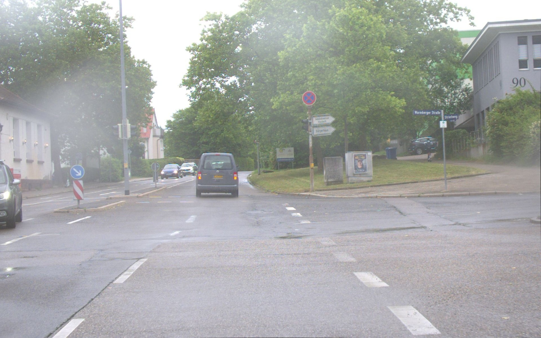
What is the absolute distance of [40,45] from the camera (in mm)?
69309

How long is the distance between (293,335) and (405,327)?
104 cm

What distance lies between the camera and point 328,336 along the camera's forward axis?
8.54m

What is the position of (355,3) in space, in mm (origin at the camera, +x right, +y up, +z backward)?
(5083, 9477, -56722)

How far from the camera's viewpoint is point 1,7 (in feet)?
242

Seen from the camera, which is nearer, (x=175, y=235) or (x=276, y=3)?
(x=175, y=235)

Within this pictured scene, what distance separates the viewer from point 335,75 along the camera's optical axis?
160 ft

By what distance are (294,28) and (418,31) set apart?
1982cm

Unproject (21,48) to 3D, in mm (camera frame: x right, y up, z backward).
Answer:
(-17383, 8181, -67916)

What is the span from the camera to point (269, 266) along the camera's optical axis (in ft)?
46.6

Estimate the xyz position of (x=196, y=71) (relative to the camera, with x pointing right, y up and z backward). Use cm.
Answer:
(-478, 618, -6398)

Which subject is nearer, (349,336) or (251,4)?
(349,336)

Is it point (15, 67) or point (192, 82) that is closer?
point (192, 82)

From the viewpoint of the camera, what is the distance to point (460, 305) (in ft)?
32.5

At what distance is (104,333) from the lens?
8.91 metres

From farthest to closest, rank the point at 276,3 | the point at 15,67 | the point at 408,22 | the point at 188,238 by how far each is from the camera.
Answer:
1. the point at 408,22
2. the point at 15,67
3. the point at 276,3
4. the point at 188,238

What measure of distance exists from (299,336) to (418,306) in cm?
209

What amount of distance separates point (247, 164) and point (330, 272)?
25.6 metres

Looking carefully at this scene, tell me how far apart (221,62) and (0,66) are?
17837 mm

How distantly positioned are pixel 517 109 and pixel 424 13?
86.5ft

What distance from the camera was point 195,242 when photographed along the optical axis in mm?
19237

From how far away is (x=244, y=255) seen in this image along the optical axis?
52.5ft

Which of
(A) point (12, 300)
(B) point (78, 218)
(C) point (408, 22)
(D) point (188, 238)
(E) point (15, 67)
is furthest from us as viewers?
(C) point (408, 22)
